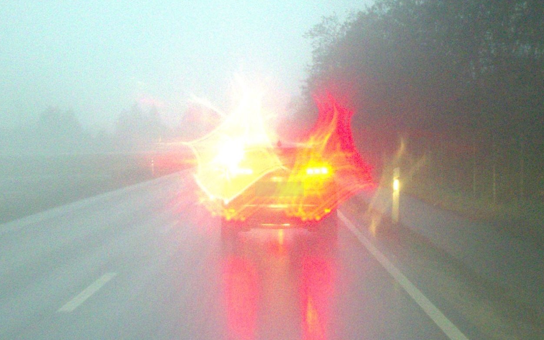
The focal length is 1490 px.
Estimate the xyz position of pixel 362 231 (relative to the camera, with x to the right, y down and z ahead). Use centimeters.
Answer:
(128, 87, 2115)

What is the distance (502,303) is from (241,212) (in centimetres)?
598

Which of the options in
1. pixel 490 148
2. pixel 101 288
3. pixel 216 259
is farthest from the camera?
pixel 490 148

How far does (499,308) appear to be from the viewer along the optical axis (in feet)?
51.1

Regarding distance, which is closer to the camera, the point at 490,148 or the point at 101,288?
the point at 101,288

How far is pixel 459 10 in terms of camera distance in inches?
1373

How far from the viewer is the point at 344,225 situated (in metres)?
21.2

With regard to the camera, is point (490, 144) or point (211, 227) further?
point (490, 144)

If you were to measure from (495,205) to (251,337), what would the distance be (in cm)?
1888

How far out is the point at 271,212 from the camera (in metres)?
21.2

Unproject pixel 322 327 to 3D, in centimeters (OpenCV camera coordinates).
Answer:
(72, 222, 2118)

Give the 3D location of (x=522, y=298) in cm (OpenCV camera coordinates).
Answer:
(269, 137, 1591)

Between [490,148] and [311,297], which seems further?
[490,148]

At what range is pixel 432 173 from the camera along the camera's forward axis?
28.2 metres

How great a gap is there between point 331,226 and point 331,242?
22 cm

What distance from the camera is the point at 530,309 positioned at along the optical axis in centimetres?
1520

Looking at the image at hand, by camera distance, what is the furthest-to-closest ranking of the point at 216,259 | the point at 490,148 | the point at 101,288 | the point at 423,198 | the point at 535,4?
1. the point at 490,148
2. the point at 535,4
3. the point at 423,198
4. the point at 216,259
5. the point at 101,288

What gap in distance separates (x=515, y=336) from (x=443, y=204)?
16.1 metres

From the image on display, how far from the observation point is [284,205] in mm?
21164

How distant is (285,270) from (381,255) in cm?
138

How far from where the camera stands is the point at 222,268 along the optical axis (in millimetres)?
21271

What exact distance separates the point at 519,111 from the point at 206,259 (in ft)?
111

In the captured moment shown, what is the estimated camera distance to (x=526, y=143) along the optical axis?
145 ft
